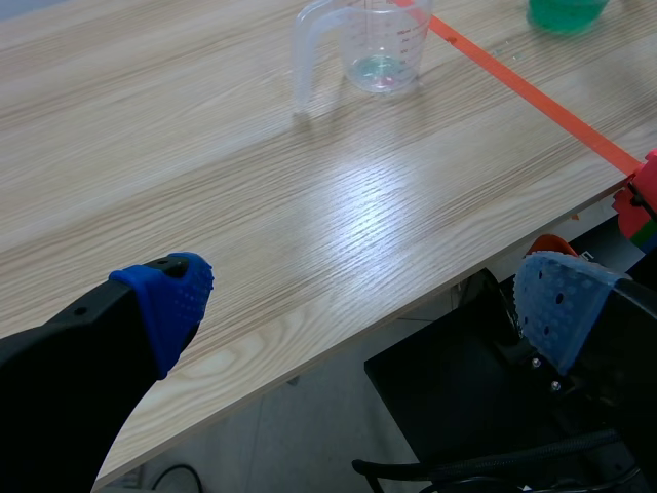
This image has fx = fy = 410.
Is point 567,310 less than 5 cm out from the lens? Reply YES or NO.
NO
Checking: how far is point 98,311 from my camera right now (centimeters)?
approx. 7.6 cm
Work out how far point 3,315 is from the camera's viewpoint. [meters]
approx. 0.290 m
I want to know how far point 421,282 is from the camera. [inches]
approx. 11.1 in
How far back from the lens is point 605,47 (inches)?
approx. 15.9 in
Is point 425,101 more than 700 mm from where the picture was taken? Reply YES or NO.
NO
